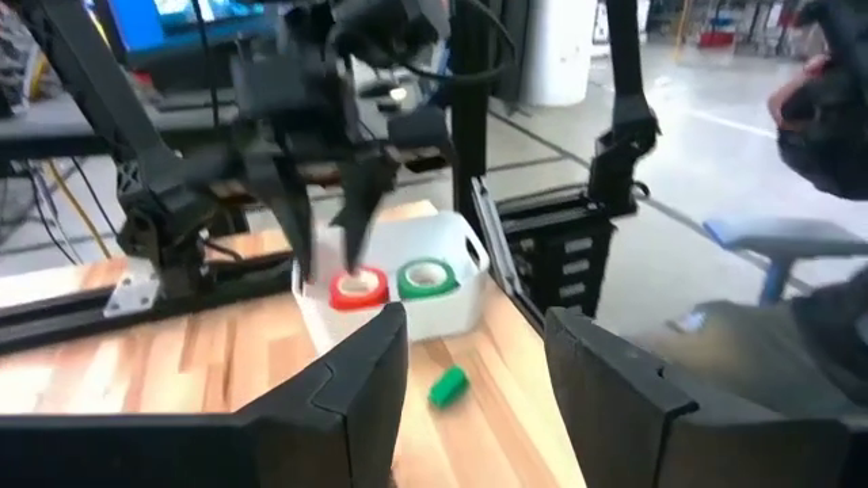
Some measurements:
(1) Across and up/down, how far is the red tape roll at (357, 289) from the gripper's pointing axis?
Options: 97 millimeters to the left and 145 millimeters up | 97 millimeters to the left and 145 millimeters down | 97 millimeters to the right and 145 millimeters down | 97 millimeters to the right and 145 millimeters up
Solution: 97 millimeters to the left and 145 millimeters down
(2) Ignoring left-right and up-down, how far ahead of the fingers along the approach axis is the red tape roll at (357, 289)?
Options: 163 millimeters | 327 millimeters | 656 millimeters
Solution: 327 millimeters
